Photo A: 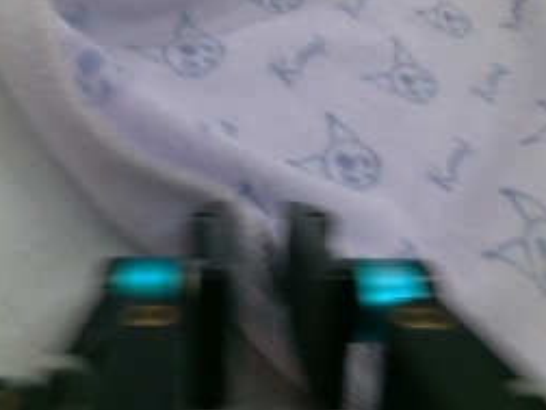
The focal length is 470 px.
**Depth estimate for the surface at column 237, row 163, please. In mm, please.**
About 108 millimetres

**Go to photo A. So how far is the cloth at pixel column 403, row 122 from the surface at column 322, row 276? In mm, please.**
About 101 millimetres

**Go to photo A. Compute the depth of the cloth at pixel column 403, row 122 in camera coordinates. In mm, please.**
About 163 millimetres

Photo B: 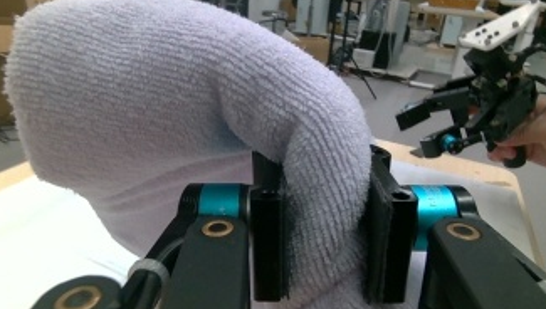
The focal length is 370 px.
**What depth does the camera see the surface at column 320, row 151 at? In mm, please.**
About 82 millimetres

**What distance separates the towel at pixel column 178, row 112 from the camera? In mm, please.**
About 87 millimetres

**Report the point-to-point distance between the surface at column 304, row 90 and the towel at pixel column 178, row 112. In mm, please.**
About 30 millimetres

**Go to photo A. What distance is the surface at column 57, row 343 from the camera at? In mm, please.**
About 93 millimetres

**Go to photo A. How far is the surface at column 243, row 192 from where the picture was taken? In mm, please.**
About 107 millimetres

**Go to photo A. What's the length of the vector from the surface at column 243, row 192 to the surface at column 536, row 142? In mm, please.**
About 129 millimetres

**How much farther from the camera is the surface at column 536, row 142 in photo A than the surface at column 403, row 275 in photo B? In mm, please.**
106 millimetres

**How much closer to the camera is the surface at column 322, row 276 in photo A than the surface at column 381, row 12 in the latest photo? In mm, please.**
3294 millimetres

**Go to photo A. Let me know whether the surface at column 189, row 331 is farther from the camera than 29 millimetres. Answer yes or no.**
Yes

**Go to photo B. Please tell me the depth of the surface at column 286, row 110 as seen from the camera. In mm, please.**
About 83 millimetres

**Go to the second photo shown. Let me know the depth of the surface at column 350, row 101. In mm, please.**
About 89 millimetres

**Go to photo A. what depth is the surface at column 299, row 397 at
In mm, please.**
About 90 millimetres

